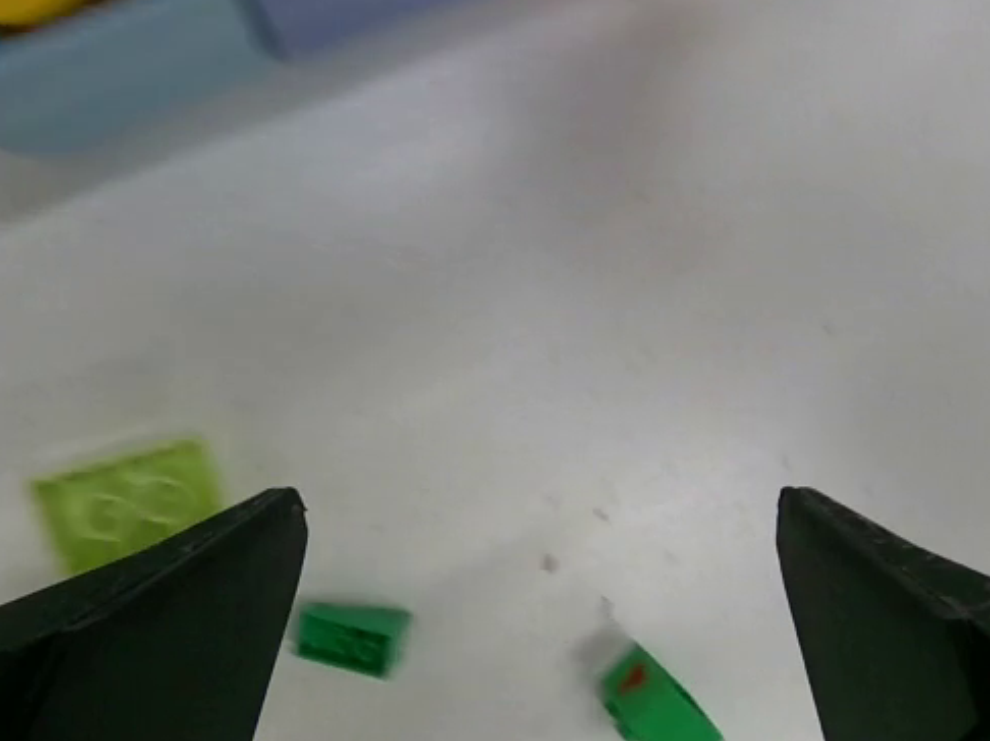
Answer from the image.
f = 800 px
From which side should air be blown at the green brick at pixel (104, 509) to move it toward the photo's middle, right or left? Left
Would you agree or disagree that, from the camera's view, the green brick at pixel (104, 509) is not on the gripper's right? Agree
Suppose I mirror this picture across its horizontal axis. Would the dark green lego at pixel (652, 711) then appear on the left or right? Right
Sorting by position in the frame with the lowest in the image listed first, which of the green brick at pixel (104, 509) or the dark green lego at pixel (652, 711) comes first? The dark green lego
